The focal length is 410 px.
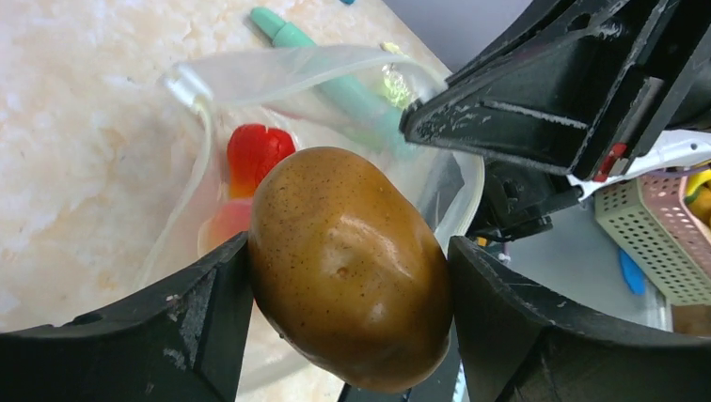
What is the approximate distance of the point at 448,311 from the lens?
125 millimetres

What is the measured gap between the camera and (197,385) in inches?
3.56

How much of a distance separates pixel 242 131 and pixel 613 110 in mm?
262

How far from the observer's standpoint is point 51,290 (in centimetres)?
26.2

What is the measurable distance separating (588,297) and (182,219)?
23.92 inches

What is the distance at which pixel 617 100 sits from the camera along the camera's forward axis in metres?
0.170

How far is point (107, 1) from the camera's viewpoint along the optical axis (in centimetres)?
34.8

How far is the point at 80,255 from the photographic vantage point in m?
0.277

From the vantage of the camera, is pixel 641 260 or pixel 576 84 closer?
pixel 576 84

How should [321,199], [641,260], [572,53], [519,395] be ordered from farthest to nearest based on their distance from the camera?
[641,260] > [572,53] > [321,199] > [519,395]

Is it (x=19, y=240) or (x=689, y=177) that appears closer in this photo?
(x=19, y=240)

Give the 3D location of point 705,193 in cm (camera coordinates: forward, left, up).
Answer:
(71.2, -61.5, 1.4)

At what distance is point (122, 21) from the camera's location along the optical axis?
13.80 inches

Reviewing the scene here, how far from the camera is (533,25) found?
0.578 ft

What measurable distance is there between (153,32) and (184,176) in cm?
14.2

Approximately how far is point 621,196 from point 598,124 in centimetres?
63.8

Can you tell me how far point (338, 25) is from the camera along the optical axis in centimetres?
51.8

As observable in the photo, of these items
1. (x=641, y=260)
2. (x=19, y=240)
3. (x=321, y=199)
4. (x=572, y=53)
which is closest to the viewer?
(x=321, y=199)

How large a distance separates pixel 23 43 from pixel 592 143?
38.8cm

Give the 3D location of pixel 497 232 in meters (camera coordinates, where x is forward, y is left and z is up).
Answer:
(0.443, -0.154, -0.034)

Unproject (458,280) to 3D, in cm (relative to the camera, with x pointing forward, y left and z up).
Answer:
(12.9, -3.2, -2.5)

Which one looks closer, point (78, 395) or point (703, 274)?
point (78, 395)
